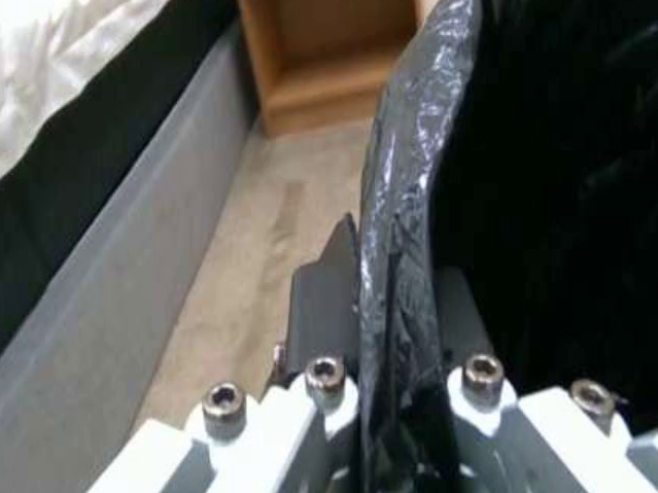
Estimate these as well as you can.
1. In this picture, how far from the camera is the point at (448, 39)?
11.9 cm
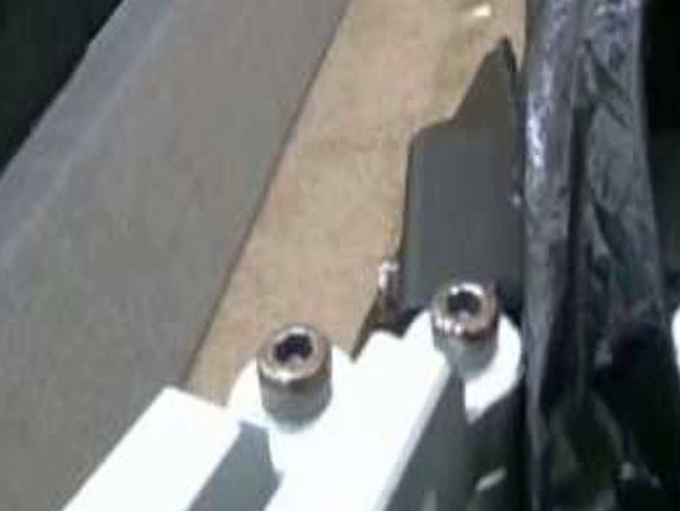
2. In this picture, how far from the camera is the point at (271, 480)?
8.9 cm
